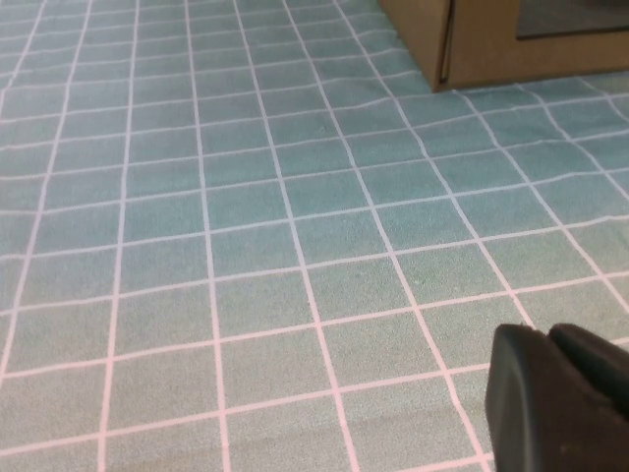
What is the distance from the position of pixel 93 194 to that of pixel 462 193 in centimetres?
21.9

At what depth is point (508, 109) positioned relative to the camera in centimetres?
41.5

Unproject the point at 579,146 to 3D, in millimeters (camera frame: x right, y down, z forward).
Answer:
(171, -62, 380)

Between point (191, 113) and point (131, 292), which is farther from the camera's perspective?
point (191, 113)

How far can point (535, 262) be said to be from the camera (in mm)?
305

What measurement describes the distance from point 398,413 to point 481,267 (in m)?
0.10

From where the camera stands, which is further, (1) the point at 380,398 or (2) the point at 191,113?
(2) the point at 191,113

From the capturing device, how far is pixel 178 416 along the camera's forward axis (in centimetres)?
24.5

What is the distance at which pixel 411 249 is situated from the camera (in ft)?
1.03

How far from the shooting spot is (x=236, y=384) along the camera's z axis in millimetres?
255

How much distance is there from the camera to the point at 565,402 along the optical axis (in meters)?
0.09

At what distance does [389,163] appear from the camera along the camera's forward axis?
37.4 cm

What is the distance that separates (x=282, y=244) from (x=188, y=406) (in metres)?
0.11

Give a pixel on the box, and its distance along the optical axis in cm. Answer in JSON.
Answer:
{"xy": [472, 44], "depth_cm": 41.2}

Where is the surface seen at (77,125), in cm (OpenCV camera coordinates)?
(-16.2, -8.3, 42.0)

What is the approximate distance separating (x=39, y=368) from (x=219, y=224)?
0.388 feet

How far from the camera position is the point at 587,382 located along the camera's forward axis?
9.2cm
